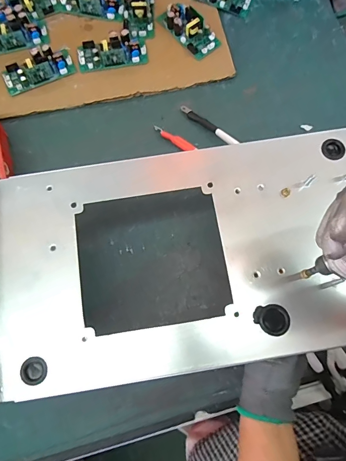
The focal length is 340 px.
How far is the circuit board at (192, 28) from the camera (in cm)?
60.1
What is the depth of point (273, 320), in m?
0.335
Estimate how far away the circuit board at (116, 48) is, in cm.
58.9
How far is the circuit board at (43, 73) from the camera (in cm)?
57.9
